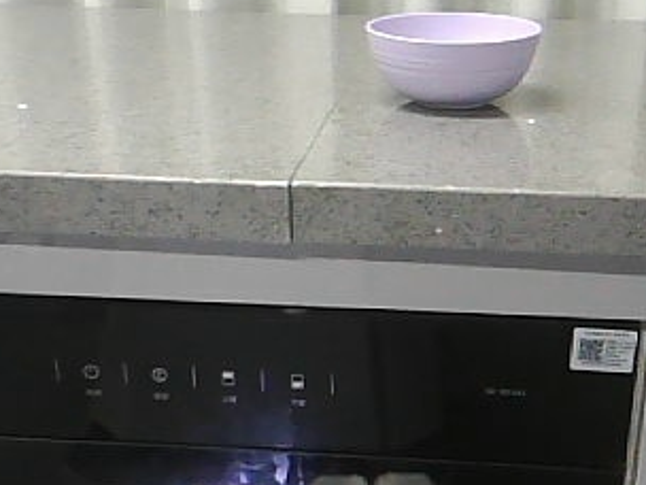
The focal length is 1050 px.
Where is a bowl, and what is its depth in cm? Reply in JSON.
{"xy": [447, 58], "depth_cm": 75.3}
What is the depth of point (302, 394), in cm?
71.4
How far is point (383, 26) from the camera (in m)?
0.838
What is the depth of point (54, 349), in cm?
71.8
